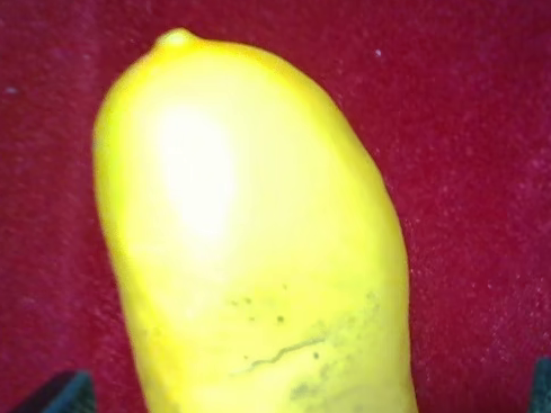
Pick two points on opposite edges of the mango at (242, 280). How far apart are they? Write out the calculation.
Physical span: about 5.4 cm
Opposite edges: (123, 309), (404, 242)
Span in pixels = sqrt((404 - 123)^2 + (309 - 242)^2) = 289 px
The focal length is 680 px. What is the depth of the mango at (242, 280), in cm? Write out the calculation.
Depth = focal length * physical span / span in pixels = 680 * 5.4 / 289 = 12.7 cm
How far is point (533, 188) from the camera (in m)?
0.182
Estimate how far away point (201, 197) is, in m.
0.115
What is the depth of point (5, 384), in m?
0.169
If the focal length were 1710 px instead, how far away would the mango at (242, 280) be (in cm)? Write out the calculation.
Depth = focal length * physical span / span in pixels = 1710 * 5.4 / 289 = 32.0 cm
